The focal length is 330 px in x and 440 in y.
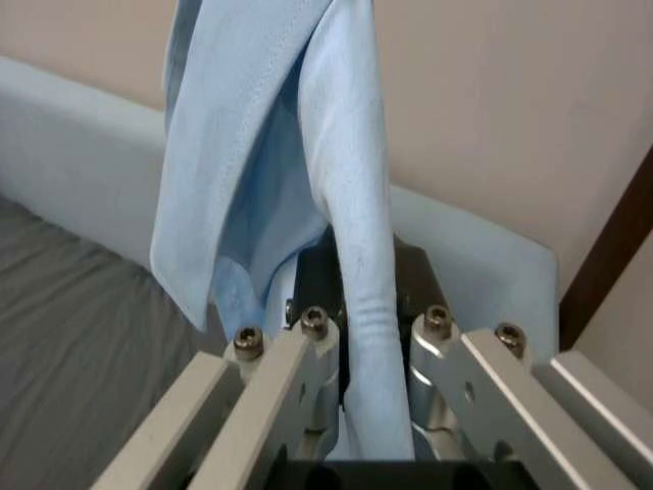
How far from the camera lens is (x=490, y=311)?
2.065 feet

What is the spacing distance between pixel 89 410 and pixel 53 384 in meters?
0.105

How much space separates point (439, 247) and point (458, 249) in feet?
0.121

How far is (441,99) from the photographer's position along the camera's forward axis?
62.3 cm

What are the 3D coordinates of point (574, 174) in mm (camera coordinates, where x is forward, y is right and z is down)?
(608, 468, -102)

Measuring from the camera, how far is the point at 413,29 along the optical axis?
0.584 metres

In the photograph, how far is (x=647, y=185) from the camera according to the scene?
454 mm

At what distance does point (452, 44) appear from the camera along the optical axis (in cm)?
57.6

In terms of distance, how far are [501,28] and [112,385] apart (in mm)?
896

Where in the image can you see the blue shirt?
(352, 235)

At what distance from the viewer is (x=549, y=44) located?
53.3 cm

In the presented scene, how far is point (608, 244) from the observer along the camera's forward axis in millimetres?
509

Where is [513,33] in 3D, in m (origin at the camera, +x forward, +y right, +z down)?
(0.542, 0.315, -0.266)

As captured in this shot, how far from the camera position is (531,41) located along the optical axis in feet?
1.767

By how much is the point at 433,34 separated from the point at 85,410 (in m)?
0.861
